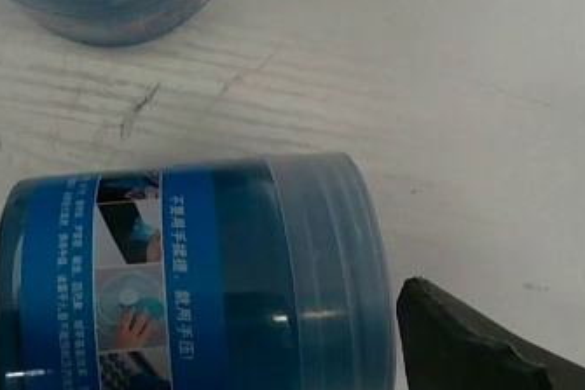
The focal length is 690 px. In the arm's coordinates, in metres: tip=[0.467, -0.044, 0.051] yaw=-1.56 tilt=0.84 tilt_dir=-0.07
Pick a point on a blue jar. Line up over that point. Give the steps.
Blue jar: pixel (208, 348)
Where the gripper would land: (214, 294)
Gap right in the image ≈ -0.002 m
Gap up in the image ≈ -0.005 m
Image right, in the arm's axes = (cos(yaw), sin(yaw)) = (cos(-1.56), sin(-1.56)) = (0.011, -1.000)
Image up, in the arm's axes = (-sin(yaw), cos(yaw)) = (1.000, 0.011)
Move = gap right · image right + gap up · image up = -0.002 · (0.011, -1.000) + (-0.005) · (1.000, 0.011) = (-0.005, 0.002) m
Target = tip + move = (0.467, -0.044) + (-0.005, 0.002) = (0.462, -0.042) m
Distance to move = √((-0.005)² + 0.002²) = 0.005 m
Lined up already (within 0.02 m)? 0.005 < 0.02, so yes
